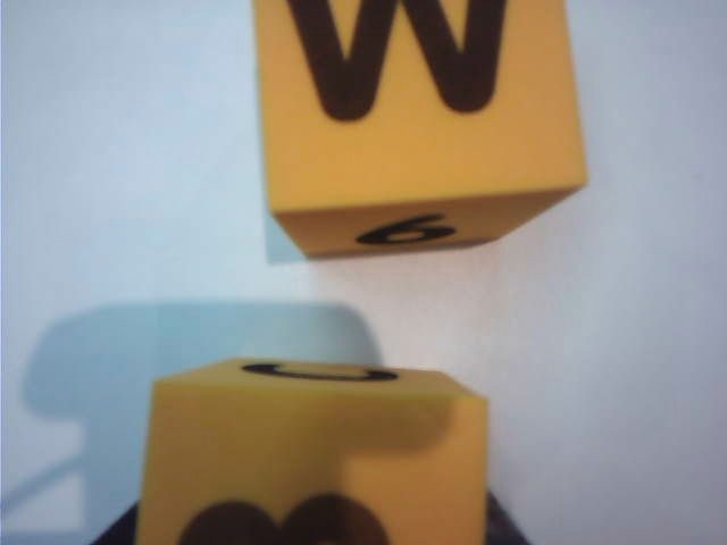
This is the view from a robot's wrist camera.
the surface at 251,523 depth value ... 73 mm
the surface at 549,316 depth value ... 128 mm
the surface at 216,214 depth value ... 129 mm
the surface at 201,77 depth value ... 133 mm
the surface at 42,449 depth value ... 123 mm
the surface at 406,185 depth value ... 80 mm
